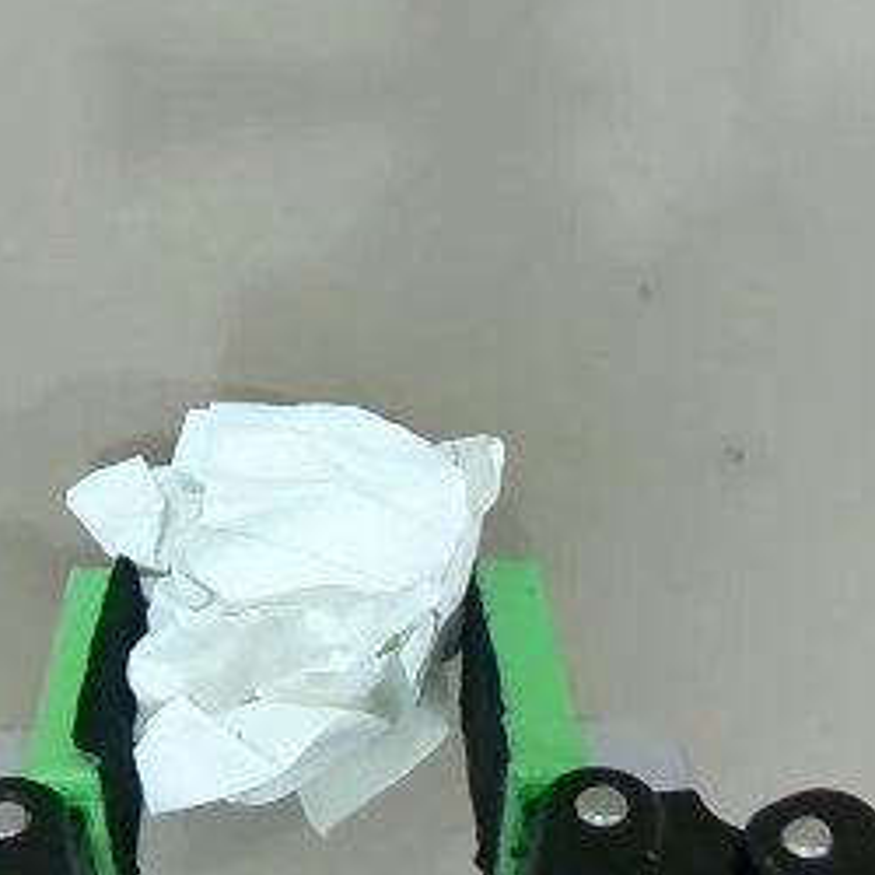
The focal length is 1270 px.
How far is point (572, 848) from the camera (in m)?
0.094
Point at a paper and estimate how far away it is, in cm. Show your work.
Pixel: (302, 544)
Edges: (245, 800), (294, 408)
Apparent span = √((294 - 245)² + (800 - 408)²) = 395 px
Actual span ≈ 4.3 cm
Depth = focal length · actual span / apparent span = 1270 · 4.3 / 395 = 13.8 cm
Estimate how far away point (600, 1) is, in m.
0.144
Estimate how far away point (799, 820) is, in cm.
9.5
